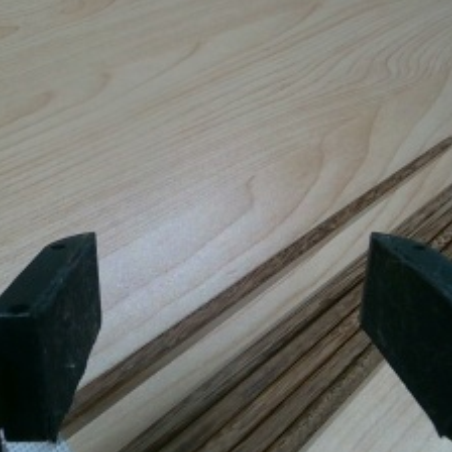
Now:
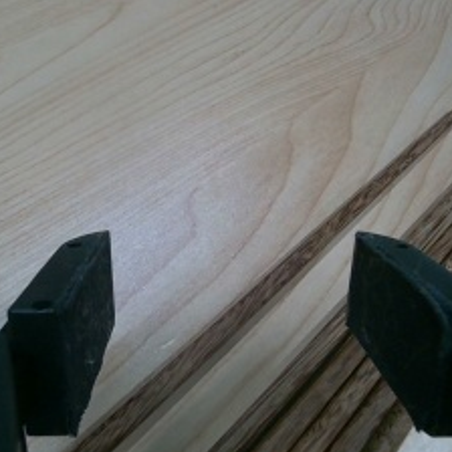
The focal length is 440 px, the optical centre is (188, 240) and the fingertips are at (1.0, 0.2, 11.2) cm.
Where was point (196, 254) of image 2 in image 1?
[254, 218]
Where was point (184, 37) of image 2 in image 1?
[245, 70]
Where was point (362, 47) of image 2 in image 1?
[380, 87]
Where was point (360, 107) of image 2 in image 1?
[376, 131]
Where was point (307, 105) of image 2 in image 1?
[336, 126]
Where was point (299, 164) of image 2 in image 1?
[328, 166]
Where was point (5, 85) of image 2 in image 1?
[117, 95]
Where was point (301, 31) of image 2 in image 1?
[333, 72]
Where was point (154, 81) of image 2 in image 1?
[223, 100]
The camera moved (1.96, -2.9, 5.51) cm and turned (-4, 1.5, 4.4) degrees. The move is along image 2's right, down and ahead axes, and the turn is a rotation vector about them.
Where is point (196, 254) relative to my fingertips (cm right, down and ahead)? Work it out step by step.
Same point in image 1: (254, 218)
Lens distortion: small
Corrected for the turn = (254, 218) rotated by (4, -1.5, -4.4) degrees = (240, 183)
Parallax in y = 183 - 254 = -71 px
Pixels from centre = 183 - 240 = -57 px
Depth = (focal length * move down - pixels from centre * move ahead) / parallax = (440 * (-2.9) - (-57) * 5.51) / (-71) = (-1276 - (-314.07)) / (-71) = -961.93 / (-71) = 13.5 cm
Right of the camera = (x - centre x) * depth / focal length = (196 - 188) * 13.5 / 440 = 0.2 cm
Down from the camera = (y - centre y) * depth / focal length = (254 - 240) * 13.5 / 440 = 0.4 cm
Offset = (right, down, depth) - fingertips = (0.2, 0.4, 13.5) - (1.0, 0.2, 11.2) = (-0.8, 0.2, 2.3) cm
Between the fingers? no
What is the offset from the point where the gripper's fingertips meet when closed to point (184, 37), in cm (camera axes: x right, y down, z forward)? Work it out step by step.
Same point in image 1: (245, 70)
Lens distortion: small
Corrected for the turn = (245, 70) rotated by (4, -1.5, -4.4) degrees = (220, 31)
Parallax in x = 220 - 184 = 36 px
Pixels from centre = 220 - 188 = 32 px
Depth = (focal length * move right - pixels from centre * move ahead) / parallax = (440 * 1.96 - 32 * 5.51) / 36 = (862.4 - 176.32) / 36 = 686.08 / 36 = 19.1 cm
Right of the camera = (x - centre x) * depth / focal length = (184 - 188) * 19.1 / 440 = -0.2 cm
Down from the camera = (y - centre y) * depth / focal length = (37 - 240) * 19.1 / 440 = -8.8 cm
Offset = (right, down, depth) - fingertips = (-0.2, -8.8, 19.1) - (1.0, 0.2, 11.2) = (-1.2, -9.0, 7.9) cm
Between the fingers? no
